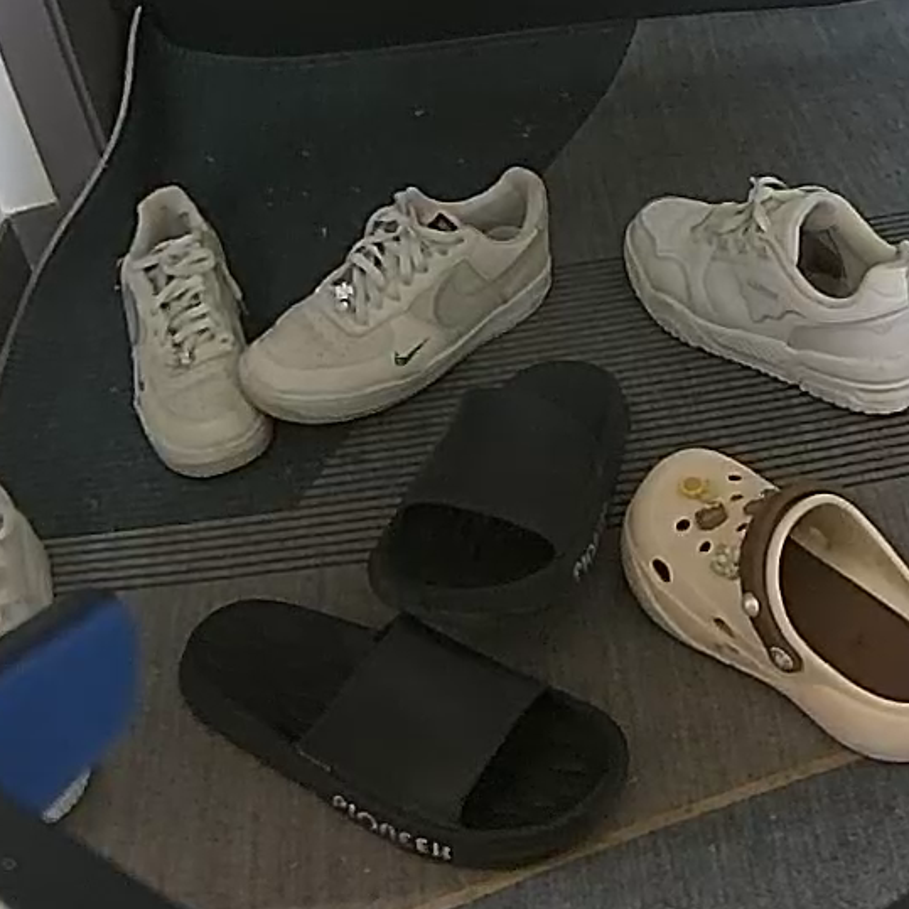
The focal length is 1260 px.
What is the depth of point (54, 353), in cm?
105.0
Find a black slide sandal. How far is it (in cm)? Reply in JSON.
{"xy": [417, 734], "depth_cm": 64.6}
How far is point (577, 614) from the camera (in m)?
0.78
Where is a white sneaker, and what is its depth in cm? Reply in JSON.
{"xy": [783, 279], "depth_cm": 86.1}
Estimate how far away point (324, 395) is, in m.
0.91
